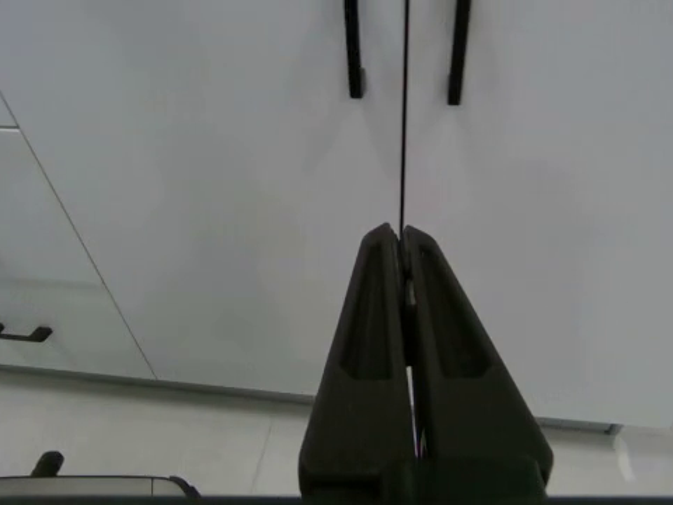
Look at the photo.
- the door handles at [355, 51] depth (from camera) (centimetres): 33.2
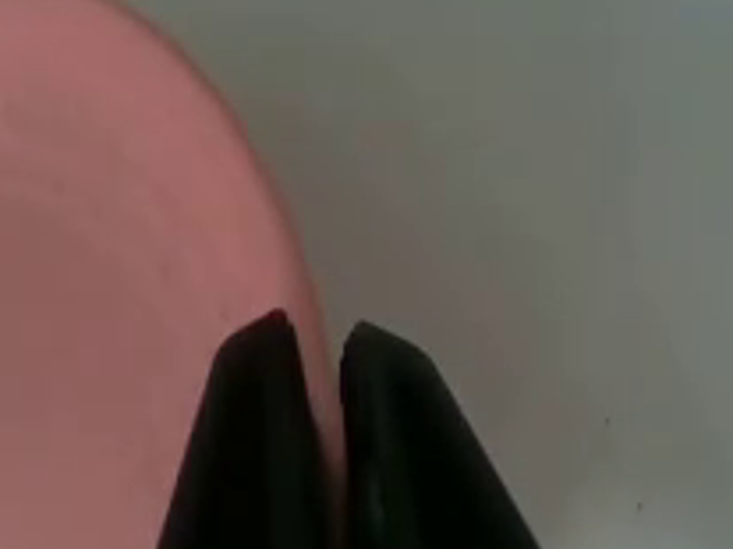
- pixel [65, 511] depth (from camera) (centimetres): 14.3
